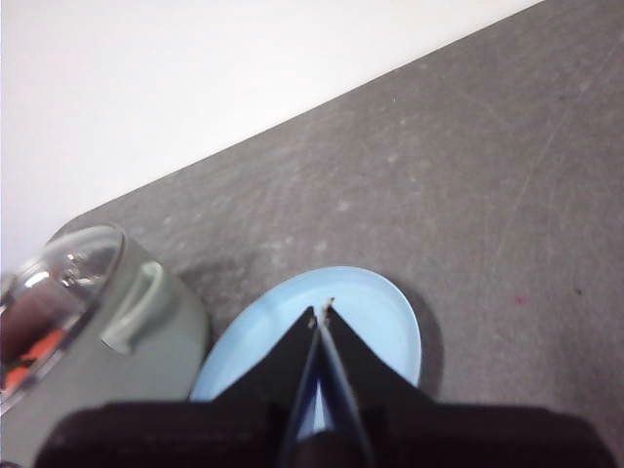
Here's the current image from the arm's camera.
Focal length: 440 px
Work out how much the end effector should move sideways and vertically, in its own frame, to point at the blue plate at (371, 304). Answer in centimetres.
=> Move 4.4 centimeters to the right and 11.8 centimeters down.
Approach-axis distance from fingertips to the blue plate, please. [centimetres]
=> Approx. 20.7 centimeters.
